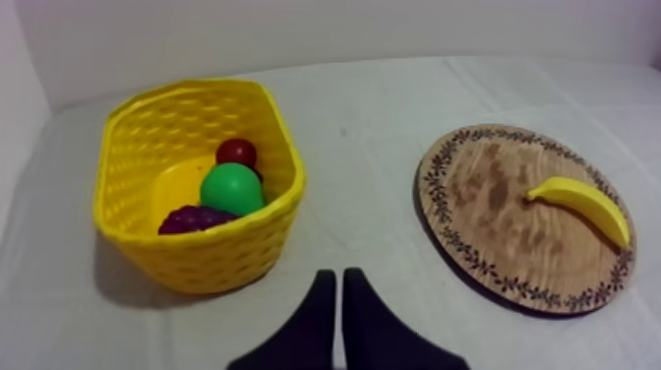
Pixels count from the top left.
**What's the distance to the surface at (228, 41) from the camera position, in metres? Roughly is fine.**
0.58 m or so.

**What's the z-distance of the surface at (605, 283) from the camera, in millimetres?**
Maybe 305 mm.

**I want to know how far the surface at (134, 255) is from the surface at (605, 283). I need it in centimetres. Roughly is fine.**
It's about 44 cm.

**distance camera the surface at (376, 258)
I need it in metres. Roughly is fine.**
About 0.37 m from the camera.

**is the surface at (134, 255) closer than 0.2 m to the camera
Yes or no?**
No

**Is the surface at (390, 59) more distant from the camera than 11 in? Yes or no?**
Yes

